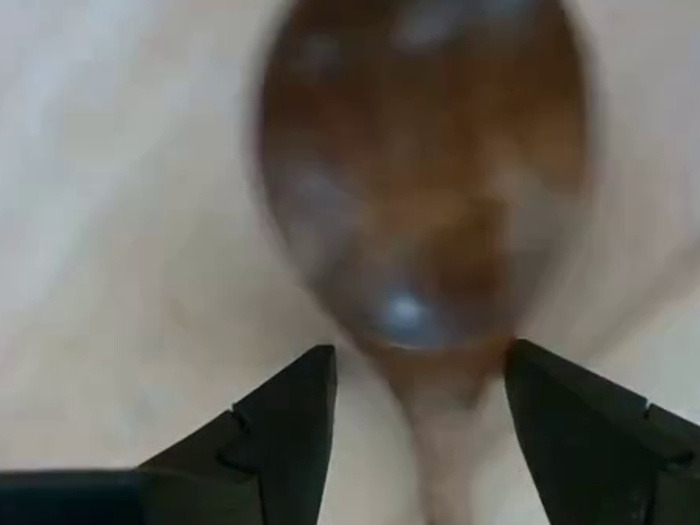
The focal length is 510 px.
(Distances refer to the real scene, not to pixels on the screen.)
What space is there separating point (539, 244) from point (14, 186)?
4.30 inches

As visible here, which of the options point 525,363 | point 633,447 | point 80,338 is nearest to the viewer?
point 633,447

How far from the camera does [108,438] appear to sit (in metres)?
0.119

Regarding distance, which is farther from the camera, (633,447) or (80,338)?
(80,338)

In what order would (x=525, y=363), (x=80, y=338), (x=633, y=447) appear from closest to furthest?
(x=633, y=447) < (x=525, y=363) < (x=80, y=338)

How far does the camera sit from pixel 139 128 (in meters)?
0.102

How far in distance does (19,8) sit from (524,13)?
0.313ft

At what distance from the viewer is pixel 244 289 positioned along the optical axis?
109 millimetres

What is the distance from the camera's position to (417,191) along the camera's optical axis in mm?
103

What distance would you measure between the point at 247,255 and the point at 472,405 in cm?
6.0

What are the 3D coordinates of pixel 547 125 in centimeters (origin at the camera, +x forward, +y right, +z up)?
(9.9, 3.9, 2.7)

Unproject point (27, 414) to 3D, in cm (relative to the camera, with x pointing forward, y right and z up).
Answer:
(11.9, -7.5, -3.5)

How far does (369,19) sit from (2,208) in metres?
0.084

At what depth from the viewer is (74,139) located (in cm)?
10.3

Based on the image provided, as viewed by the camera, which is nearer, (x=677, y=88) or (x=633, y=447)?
(x=633, y=447)

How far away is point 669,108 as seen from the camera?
0.319ft

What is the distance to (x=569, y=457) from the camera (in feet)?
0.250

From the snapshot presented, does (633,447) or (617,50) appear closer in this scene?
(633,447)

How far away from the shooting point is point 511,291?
4.22 inches

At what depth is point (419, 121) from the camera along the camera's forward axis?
100mm

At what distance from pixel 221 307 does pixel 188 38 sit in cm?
5.4

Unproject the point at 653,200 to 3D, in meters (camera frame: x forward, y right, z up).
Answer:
(0.102, 0.063, 0.013)
